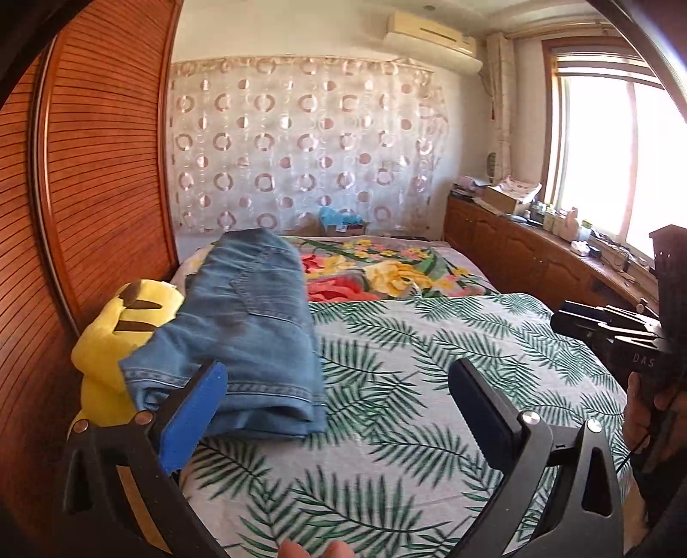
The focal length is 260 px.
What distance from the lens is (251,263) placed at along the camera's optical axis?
12.27 inches

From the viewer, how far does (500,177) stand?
1.674m

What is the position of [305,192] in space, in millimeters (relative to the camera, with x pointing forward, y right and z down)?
(1863, -234, -706)

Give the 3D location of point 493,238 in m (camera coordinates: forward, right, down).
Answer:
(1.593, 1.081, -0.349)

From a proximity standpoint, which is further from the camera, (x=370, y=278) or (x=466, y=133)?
(x=466, y=133)

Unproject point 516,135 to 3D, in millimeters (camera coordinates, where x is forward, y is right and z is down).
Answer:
(1487, 1430, -1218)

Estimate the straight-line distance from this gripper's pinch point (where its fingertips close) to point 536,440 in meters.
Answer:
0.099

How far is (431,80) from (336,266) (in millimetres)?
1758

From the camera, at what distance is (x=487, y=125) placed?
5.731ft

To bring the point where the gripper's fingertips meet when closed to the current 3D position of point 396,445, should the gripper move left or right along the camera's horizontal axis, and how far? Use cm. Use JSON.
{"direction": "right", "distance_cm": 5.8}

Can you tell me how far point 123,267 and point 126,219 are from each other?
0.158 meters

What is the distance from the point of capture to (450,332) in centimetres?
38.3

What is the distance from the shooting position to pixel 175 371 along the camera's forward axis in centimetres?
17.4

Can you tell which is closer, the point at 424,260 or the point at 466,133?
the point at 424,260

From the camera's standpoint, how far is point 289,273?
1.029ft

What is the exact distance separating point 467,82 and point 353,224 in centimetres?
166.4

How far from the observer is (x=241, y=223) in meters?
1.876

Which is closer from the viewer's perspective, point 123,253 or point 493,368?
point 493,368

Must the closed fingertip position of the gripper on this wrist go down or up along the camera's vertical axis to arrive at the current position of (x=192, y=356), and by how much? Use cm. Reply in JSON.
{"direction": "down", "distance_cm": 2.3}

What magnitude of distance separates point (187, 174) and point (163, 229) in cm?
96.2

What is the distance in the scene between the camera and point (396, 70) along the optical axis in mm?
1457

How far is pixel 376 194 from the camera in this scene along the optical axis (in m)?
1.951

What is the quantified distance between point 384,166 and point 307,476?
2013 millimetres

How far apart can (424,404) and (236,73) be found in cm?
209.5

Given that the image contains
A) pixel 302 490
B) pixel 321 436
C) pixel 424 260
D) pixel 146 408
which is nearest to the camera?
pixel 146 408

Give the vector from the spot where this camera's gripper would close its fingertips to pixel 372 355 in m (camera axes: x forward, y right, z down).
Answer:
(0.204, 0.046, 0.052)

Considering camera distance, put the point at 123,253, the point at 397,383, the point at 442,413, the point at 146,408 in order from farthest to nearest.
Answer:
the point at 123,253 > the point at 397,383 > the point at 442,413 > the point at 146,408
